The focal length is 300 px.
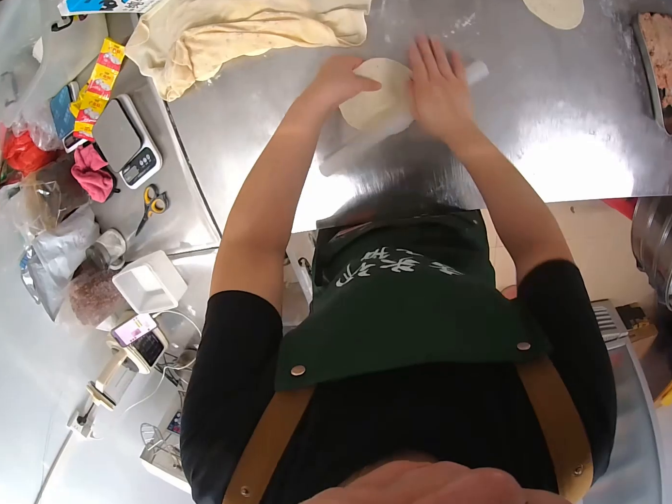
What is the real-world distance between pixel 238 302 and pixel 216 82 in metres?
0.400

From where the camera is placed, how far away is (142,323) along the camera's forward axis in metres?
0.784

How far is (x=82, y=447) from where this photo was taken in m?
0.564

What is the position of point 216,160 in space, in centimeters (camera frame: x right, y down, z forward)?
(-22.8, -17.8, 51.9)

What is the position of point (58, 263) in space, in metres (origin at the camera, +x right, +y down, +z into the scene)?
(-0.760, 0.027, 0.547)

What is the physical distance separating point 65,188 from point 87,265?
237 millimetres

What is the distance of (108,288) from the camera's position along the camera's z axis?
67.0 cm

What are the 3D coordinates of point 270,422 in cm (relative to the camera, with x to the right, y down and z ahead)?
(-4.9, 13.2, 19.8)

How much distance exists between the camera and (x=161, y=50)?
1.280 ft

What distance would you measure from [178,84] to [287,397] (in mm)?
501

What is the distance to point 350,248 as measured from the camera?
49.2cm

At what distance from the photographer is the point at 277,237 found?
0.333 m

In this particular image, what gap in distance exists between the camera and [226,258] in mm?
306

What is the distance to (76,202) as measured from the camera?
585 millimetres

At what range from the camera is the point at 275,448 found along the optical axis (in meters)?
0.184

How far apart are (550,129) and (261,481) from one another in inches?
23.76

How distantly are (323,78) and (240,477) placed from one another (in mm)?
430
